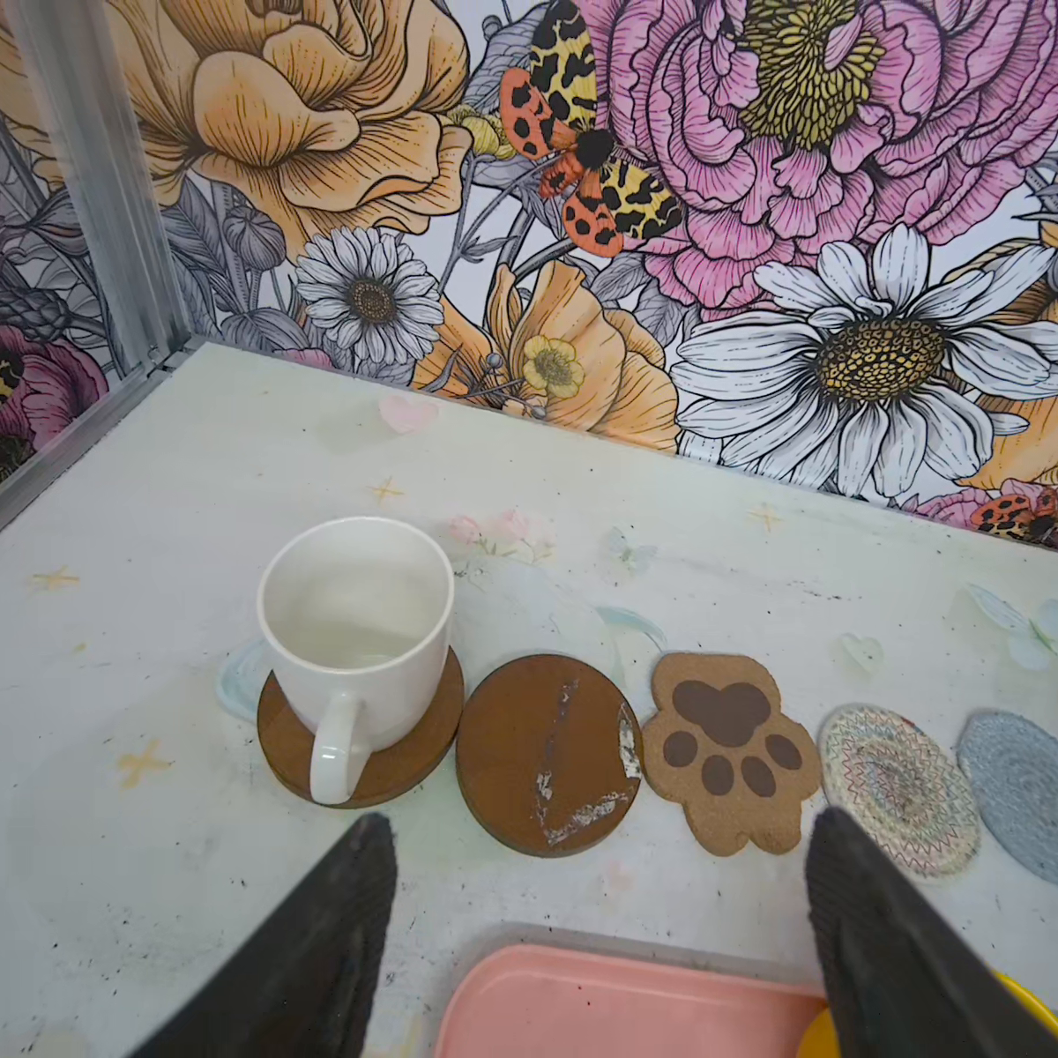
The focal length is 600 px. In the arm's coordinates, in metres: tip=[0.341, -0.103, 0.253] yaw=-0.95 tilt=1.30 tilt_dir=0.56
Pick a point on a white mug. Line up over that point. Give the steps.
White mug: at (358, 585)
Going straight down, the gripper lands: below the image
Gap right in the image ~ -0.090 m
Gap up in the image ~ 0.168 m
Image right, in the arm's axes = (cos(yaw), sin(yaw)) = (cos(-0.95), sin(-0.95)) = (0.582, -0.813)
Image up, in the arm's axes = (-sin(yaw), cos(yaw)) = (0.813, 0.582)
Move = gap right * image right + gap up * image up = -0.090 * (0.582, -0.813) + 0.168 * (0.813, 0.582) = (0.084, 0.171) m
New position = tip + move = (0.341, -0.103) + (0.084, 0.171) = (0.425, 0.068) m
Distance to move = sqrt(0.084**2 + 0.171**2) = 0.191 m
Already lined up (within 0.02 m)? 0.191 >= 0.02, so no
